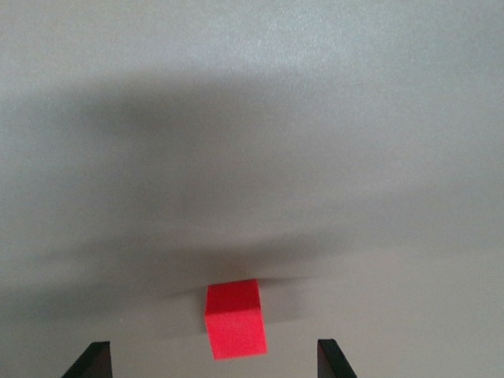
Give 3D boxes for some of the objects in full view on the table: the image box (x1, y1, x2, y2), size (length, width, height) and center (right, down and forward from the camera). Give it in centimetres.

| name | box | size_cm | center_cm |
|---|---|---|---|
| red cube | [205, 279, 267, 360] | [3.7, 3.4, 3.3] | [-1.0, 8.3, 22.5] |

